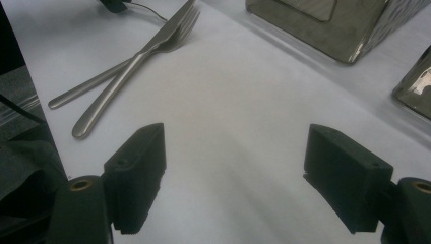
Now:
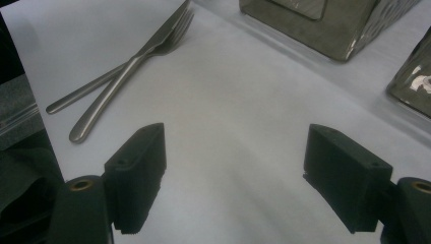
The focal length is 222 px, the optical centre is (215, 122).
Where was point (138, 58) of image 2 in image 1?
[143, 54]
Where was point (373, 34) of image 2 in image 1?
[380, 37]
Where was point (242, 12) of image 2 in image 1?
[248, 11]
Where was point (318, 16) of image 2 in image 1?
[326, 18]
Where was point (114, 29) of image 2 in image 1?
[118, 25]
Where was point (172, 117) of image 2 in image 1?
[176, 115]
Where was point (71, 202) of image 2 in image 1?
on the gripper
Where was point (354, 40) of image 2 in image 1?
[361, 43]
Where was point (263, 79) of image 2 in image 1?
[269, 80]
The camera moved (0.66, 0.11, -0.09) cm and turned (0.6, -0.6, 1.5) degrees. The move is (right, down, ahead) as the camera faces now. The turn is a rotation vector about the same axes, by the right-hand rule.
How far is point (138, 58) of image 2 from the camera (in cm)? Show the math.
Same point in image 1: (143, 54)
Lens distortion: small
Corrected for the turn = (143, 54) rotated by (-0.6, 0.6, -1.5) degrees = (144, 59)
Shift in x = 144 − 138 = 6 px, too small to triangulate
Estimated depth ≈ 24.5 cm
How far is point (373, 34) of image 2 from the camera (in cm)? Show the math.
Same point in image 1: (380, 37)
Lens distortion: small
Corrected for the turn = (380, 37) rotated by (-0.6, 0.6, -1.5) degrees = (381, 35)
Shift in x = 381 − 373 = 8 px, too small to triangulate
Estimated depth ≈ 21.0 cm
